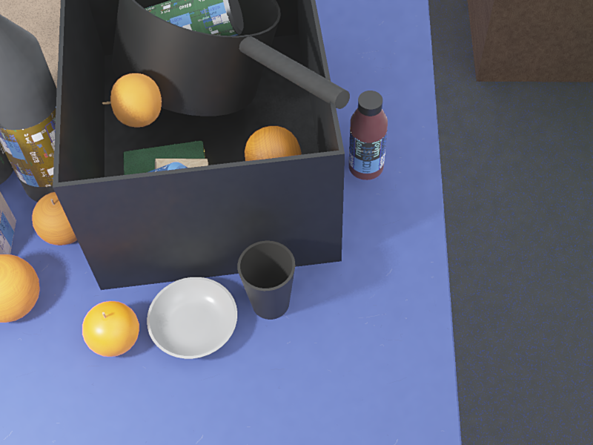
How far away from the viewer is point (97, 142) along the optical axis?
112.0 cm

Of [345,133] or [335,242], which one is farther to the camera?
[345,133]

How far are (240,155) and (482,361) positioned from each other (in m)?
1.01

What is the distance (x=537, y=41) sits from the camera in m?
2.25

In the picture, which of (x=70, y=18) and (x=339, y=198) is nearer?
(x=339, y=198)

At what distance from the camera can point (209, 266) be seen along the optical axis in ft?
3.40

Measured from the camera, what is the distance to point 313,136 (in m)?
1.17

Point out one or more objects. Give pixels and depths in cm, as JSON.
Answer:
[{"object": "bottle", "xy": [368, 136], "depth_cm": 105.5}, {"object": "bowl", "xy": [192, 317], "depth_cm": 102.4}]

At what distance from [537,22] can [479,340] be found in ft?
2.76

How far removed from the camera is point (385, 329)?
1.01 meters

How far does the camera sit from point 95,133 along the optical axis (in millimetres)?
1118

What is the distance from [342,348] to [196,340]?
0.565 feet

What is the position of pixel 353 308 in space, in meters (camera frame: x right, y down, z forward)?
(0.069, 0.103, 1.029)

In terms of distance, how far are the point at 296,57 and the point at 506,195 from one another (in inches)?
42.78

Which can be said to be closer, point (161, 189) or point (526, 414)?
point (161, 189)

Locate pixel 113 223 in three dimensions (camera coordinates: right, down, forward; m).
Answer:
(-0.201, 0.001, 0.935)

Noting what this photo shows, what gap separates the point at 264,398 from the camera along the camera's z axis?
3.183 feet

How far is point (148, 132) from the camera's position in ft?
3.88
